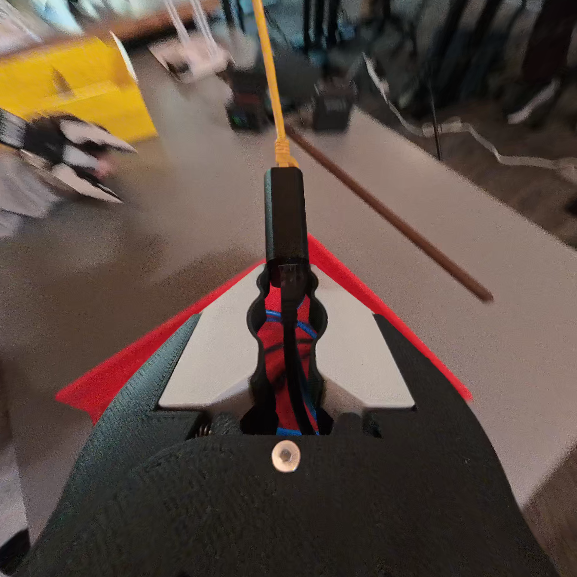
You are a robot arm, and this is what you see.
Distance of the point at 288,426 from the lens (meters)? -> About 0.274 m
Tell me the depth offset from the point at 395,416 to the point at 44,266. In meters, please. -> About 0.330 m
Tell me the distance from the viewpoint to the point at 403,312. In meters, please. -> About 0.333 m
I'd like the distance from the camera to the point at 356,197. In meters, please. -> About 0.426 m
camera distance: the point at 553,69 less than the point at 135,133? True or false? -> False
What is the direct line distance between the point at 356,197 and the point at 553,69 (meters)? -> About 1.952 m
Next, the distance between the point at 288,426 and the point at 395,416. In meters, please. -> About 0.247 m
